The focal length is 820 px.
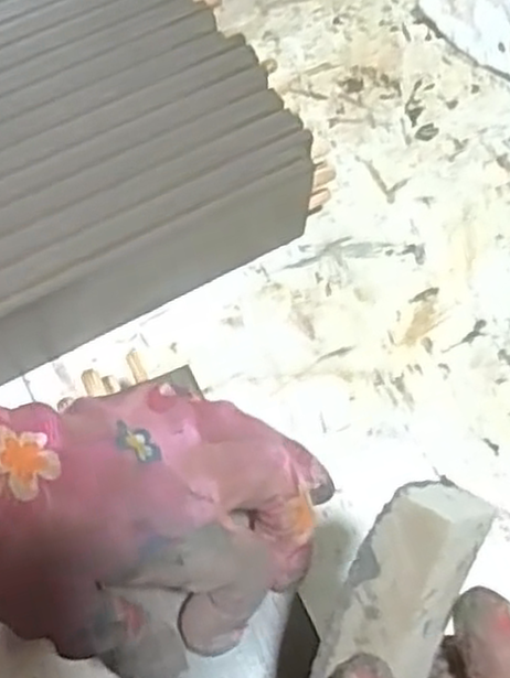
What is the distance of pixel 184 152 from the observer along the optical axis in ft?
1.30

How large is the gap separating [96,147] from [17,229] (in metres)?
0.06

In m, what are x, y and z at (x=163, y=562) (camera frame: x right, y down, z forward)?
(-0.028, 0.069, 0.253)

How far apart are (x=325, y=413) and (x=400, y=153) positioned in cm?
16.4

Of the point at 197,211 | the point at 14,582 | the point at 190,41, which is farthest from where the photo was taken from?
the point at 190,41

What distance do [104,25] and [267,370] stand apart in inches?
7.98

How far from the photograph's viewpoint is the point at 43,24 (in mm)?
428

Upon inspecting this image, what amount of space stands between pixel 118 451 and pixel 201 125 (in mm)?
201

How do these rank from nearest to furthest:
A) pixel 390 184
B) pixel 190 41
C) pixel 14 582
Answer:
pixel 14 582
pixel 190 41
pixel 390 184

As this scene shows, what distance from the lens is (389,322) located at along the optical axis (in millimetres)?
432

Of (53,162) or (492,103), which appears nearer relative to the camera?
(53,162)

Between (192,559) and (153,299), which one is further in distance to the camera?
(153,299)

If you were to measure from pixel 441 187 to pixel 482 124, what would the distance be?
0.05 meters

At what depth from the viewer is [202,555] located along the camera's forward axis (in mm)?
258

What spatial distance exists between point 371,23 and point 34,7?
20.8 cm

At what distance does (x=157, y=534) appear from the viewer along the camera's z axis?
0.25 m

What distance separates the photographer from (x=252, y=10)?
520 millimetres

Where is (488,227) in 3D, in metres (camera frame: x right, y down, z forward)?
(0.127, -0.061, 0.455)

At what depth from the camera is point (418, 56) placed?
0.50 m

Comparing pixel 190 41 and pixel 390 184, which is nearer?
pixel 190 41

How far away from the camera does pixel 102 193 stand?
384 millimetres

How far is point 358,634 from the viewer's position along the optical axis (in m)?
0.23

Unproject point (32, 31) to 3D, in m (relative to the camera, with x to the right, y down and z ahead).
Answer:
(-0.118, -0.163, 0.426)
